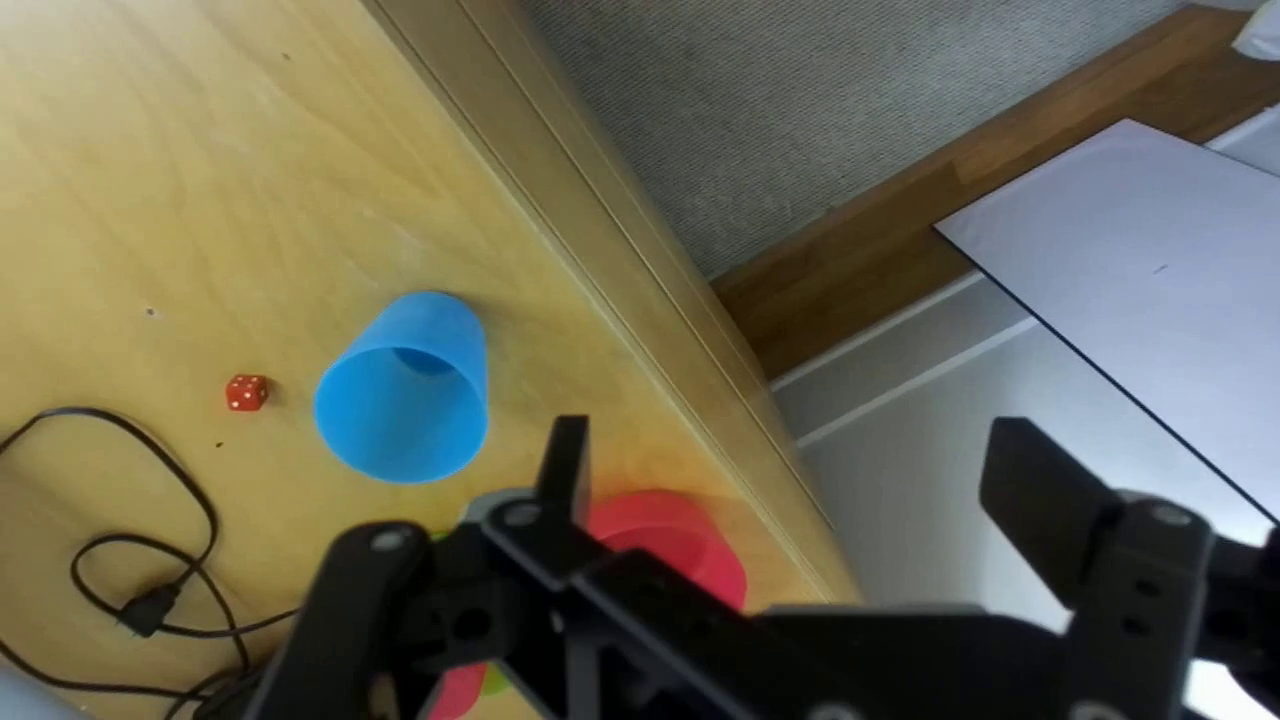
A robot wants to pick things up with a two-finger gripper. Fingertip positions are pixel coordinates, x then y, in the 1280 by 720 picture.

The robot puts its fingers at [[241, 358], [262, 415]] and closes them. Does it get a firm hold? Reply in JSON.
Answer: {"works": true}

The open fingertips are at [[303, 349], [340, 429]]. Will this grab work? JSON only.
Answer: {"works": false, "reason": "misses"}

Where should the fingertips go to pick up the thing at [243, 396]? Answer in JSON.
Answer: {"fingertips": [[214, 387], [286, 388]]}

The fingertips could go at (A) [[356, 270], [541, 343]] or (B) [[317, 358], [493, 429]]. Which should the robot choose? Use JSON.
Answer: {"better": "B", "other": "slips"}

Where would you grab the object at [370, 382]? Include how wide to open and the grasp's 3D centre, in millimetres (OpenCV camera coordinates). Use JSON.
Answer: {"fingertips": [[317, 355], [502, 416]], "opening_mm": 90, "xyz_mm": [-112, 11, 354]}

